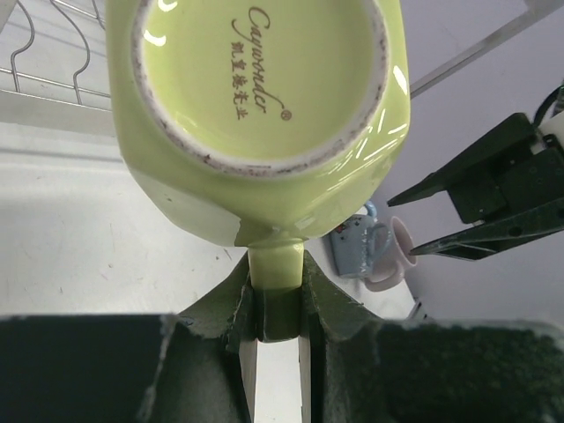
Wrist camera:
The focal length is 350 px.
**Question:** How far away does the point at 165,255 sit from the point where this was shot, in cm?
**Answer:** The depth is 30.3 cm.

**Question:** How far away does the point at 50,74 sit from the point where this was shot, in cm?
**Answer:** The depth is 28.5 cm.

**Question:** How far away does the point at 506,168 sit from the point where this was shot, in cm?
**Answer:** The depth is 29.0 cm.

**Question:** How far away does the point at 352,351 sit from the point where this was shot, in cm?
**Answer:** The depth is 4.5 cm.

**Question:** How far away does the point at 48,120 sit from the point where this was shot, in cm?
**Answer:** The depth is 21.4 cm.

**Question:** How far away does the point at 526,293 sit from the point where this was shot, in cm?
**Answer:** The depth is 67.0 cm.

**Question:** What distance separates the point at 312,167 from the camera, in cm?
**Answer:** Roughly 8.7 cm from the viewpoint.

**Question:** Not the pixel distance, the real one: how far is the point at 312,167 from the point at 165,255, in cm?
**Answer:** Just about 24.7 cm.

